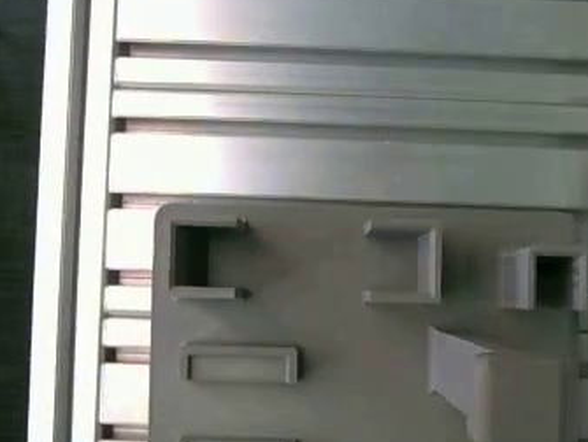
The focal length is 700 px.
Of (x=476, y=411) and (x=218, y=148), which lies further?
(x=218, y=148)

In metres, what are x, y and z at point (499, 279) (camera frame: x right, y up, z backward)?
(0.104, -0.030, -0.346)

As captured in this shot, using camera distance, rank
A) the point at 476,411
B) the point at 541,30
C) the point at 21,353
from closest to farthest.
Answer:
1. the point at 476,411
2. the point at 541,30
3. the point at 21,353

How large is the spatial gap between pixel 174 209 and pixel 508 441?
0.21m

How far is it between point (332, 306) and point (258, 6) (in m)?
0.16

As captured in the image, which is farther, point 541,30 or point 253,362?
point 541,30

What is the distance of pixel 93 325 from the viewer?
0.36 m

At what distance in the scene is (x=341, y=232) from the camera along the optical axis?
354mm

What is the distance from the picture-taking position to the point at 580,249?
0.31 m

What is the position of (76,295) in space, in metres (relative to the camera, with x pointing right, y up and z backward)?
(-0.113, -0.039, -0.368)

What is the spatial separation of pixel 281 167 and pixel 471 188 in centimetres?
9.9

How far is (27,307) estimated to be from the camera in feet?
3.97

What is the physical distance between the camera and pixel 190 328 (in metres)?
0.35

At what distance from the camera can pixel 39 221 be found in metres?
0.37

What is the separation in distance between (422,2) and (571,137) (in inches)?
4.16

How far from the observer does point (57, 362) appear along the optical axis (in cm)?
36.0

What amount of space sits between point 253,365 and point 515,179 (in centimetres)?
16.5

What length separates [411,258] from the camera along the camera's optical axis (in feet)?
1.15

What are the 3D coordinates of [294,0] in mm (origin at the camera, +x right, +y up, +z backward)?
(1, 115, -371)

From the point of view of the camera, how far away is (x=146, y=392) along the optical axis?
14.08 inches

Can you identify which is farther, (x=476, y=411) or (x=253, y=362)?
(x=253, y=362)

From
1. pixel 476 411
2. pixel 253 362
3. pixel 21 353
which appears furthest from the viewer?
pixel 21 353
